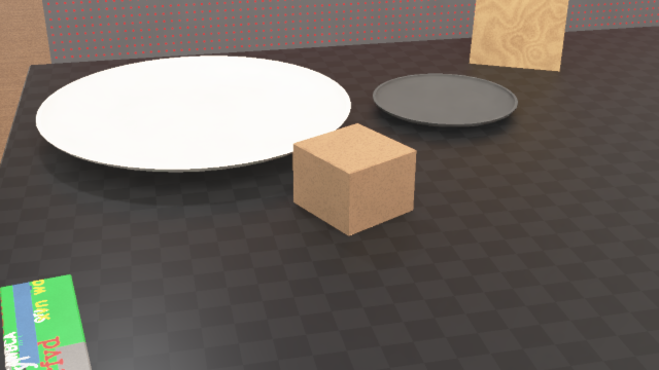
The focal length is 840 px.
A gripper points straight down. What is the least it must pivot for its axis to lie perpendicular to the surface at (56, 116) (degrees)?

24

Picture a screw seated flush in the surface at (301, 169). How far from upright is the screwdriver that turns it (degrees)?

90

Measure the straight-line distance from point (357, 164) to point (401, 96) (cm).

26.8

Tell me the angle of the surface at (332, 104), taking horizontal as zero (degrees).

23

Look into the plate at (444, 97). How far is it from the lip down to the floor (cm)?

0.8

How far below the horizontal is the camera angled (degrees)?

26

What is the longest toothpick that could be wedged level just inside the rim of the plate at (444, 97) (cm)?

13.1

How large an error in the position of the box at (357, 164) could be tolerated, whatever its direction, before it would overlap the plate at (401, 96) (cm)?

11.5

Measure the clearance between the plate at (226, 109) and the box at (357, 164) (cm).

3.7

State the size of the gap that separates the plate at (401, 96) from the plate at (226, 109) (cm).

3.0

